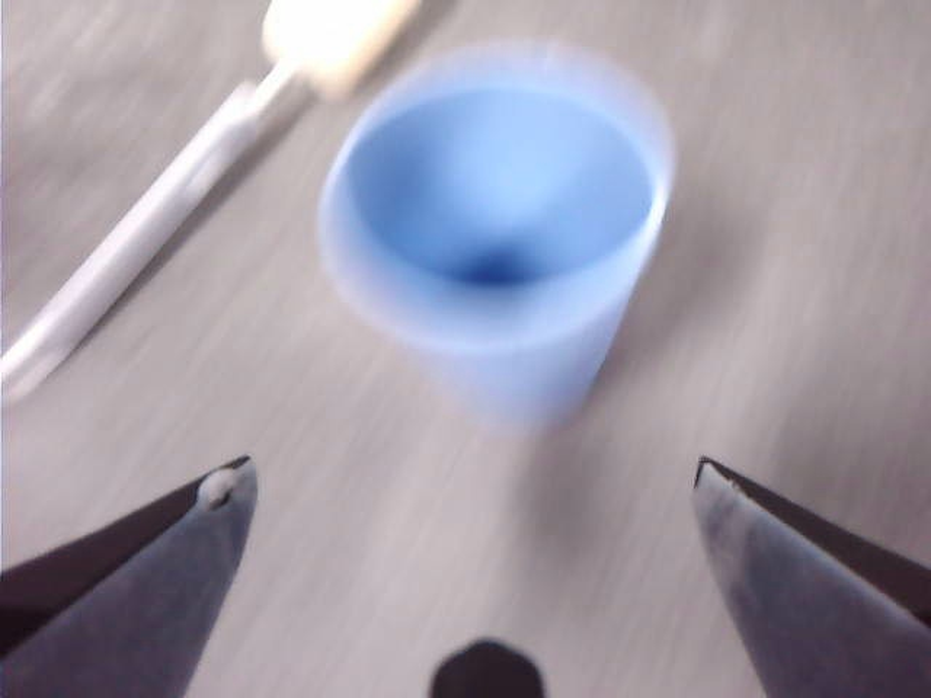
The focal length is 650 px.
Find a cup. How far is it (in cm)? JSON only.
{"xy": [496, 192], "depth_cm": 21.1}
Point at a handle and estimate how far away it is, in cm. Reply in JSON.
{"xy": [134, 240], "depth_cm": 29.1}
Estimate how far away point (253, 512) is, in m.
0.10
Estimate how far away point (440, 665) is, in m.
0.21
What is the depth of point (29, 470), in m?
0.26
